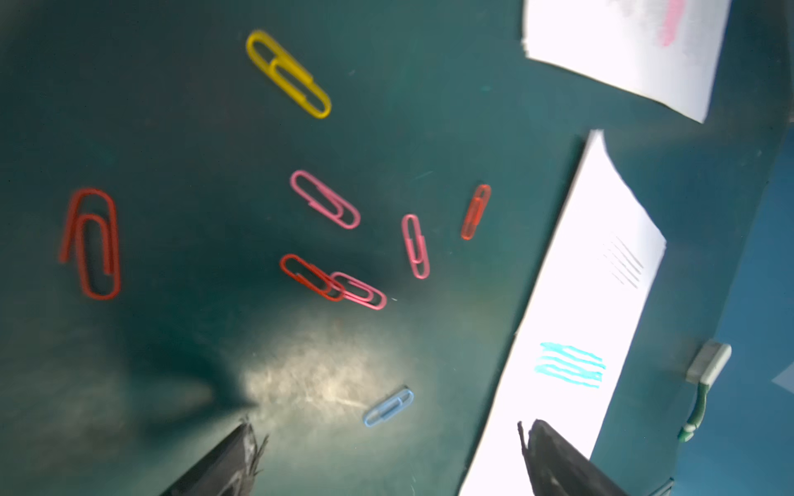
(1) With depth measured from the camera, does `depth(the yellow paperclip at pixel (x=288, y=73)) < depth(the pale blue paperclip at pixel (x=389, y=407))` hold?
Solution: yes
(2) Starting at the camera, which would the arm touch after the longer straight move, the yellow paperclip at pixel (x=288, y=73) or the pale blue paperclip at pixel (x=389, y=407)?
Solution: the pale blue paperclip
